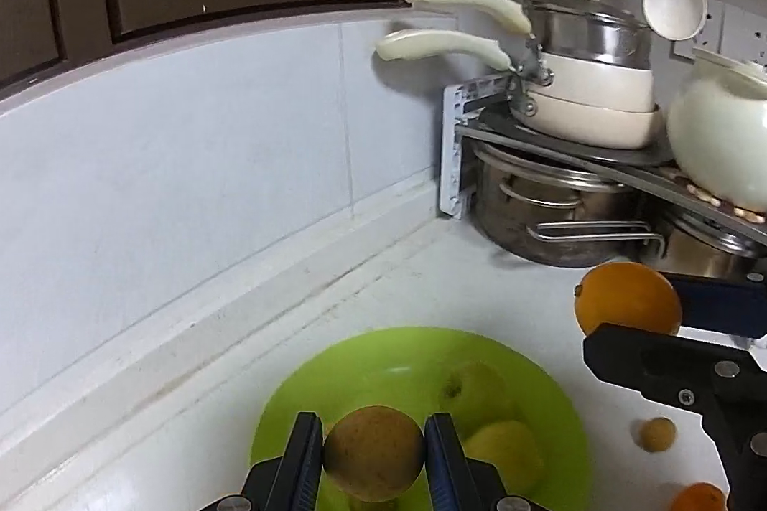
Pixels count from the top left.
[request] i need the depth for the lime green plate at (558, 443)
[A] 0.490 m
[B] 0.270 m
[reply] B
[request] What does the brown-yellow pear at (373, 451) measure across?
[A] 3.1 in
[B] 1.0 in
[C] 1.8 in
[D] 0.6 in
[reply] B
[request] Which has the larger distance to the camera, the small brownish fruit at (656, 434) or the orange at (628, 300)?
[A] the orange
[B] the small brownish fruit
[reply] B
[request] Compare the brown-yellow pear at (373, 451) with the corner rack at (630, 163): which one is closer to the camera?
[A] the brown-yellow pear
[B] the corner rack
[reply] A
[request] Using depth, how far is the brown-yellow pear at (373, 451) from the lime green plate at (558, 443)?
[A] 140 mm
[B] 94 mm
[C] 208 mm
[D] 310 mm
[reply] C
